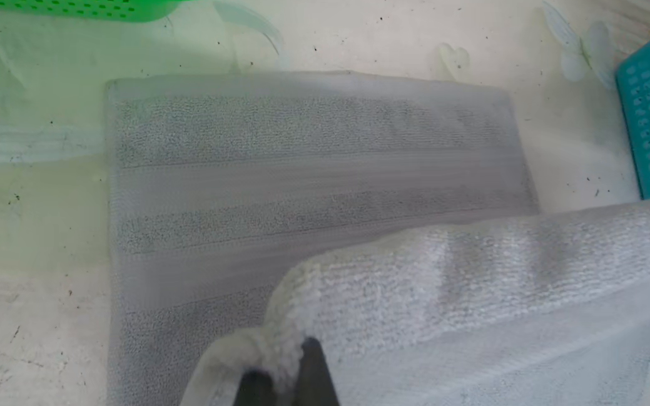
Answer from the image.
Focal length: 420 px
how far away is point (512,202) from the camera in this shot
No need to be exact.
Approx. 366 millimeters.
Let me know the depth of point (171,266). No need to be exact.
Approx. 234 millimeters.
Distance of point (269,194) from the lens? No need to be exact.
Approx. 266 millimeters.
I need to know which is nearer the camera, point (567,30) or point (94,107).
Point (94,107).
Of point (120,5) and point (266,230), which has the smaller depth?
Point (120,5).
